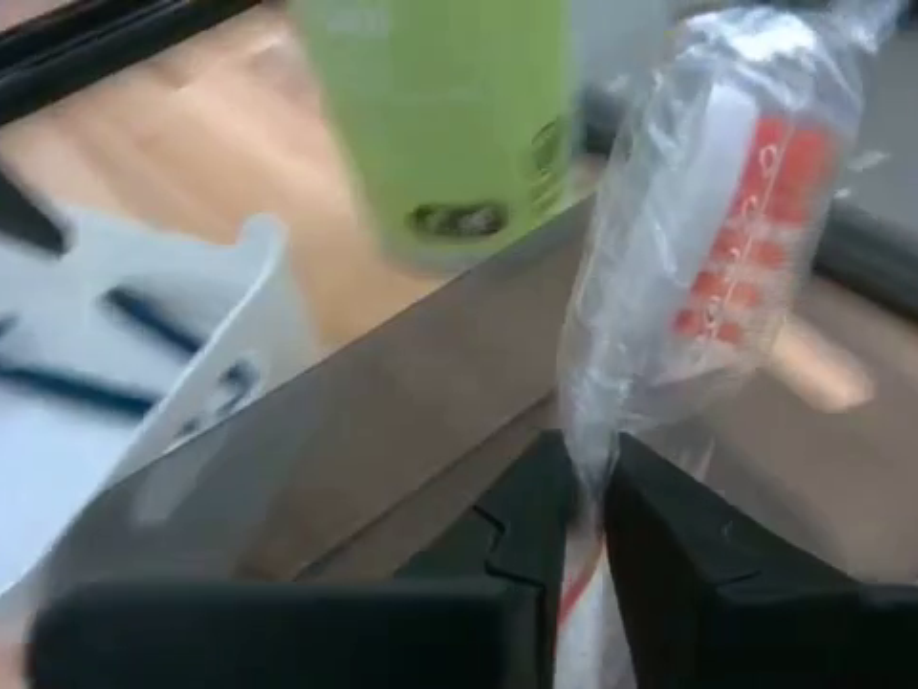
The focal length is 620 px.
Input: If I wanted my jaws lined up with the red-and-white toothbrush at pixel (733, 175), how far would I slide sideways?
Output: Just about 16 millimetres right.
